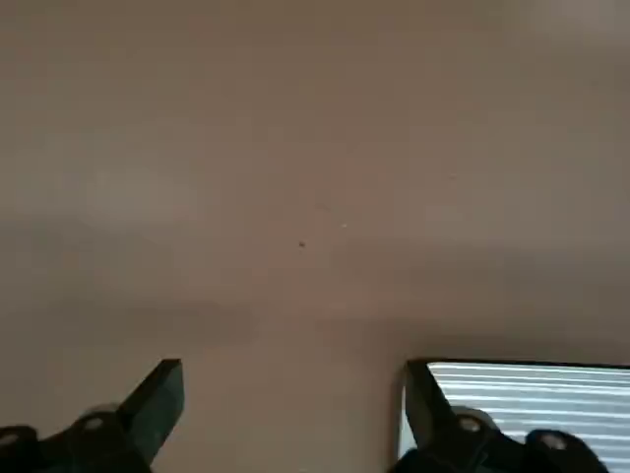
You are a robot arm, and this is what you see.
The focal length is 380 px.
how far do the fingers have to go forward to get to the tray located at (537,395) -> Still 16.4 cm.
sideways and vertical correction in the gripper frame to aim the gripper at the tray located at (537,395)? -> In the gripper frame, pointing the fingers straight at the tray located at (537,395) calls for a shift of 19.7 cm to the right and 10.4 cm down.
